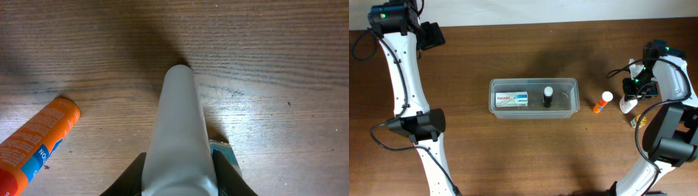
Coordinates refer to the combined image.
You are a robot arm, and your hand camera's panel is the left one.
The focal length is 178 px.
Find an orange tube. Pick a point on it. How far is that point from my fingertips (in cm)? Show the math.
Where the fingertips would meet: at (172, 162), depth ≈ 9.5 cm
Orange tube: at (33, 144), depth ≈ 11.4 cm
Ahead = object depth - fingertip depth = 11.4 - 9.5 = 1.9 cm
Right of the fingertips ≈ -9.0 cm
Down from the fingertips ≈ -0.4 cm
Total distance = √(ahead² + right² + down²) = √(1.9² + (-9.0)² + (-0.4)²) = 9.2 cm
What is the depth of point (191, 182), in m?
0.069
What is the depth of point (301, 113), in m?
0.167
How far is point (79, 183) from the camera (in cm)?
21.6
